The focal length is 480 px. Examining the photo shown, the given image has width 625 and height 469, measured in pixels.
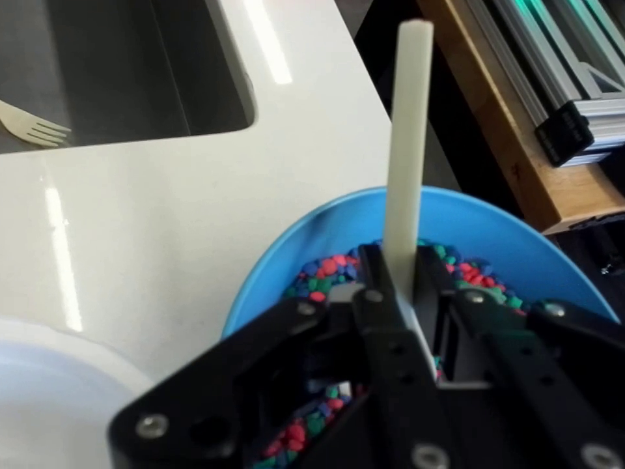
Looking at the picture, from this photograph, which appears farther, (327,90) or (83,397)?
(327,90)

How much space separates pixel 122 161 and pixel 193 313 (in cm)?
8.4

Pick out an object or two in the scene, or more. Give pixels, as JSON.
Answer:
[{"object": "bowl", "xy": [312, 228]}]

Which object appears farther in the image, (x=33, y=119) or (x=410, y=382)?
(x=33, y=119)

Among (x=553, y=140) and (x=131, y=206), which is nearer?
(x=131, y=206)

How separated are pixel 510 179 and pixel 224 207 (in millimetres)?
271

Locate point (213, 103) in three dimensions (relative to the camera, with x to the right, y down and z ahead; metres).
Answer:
(-0.073, -0.098, 0.355)

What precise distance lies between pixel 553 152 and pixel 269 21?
0.805 ft

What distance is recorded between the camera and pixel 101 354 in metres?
0.149

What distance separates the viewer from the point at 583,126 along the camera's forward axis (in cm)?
36.2

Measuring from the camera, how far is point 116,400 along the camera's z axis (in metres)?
0.153

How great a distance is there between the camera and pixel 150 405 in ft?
0.287

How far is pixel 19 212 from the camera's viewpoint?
0.208 metres

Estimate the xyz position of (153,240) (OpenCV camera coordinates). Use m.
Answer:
(-0.074, 0.003, 0.221)

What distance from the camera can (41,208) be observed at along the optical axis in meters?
0.211

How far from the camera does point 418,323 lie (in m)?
0.156

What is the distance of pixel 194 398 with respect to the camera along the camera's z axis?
90 mm

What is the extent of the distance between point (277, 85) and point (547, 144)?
0.236 meters
